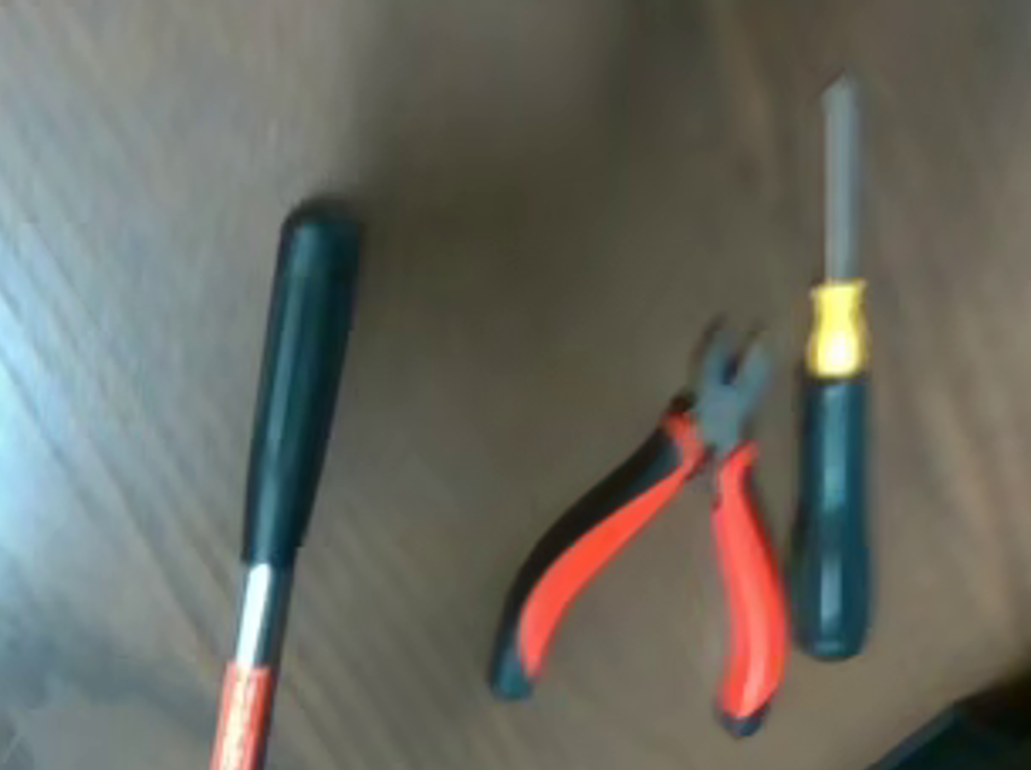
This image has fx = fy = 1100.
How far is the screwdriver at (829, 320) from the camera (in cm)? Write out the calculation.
Physical span ~ 14.6 cm
Endpoints: (829, 89), (829, 656)
Span in pixels = 656 - 89 = 567 px
Depth = focal length * physical span / span in pixels = 1100 * 14.6 / 567 = 28.3 cm
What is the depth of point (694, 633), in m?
0.29
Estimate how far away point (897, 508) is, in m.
0.30
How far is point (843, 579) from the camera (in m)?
0.28
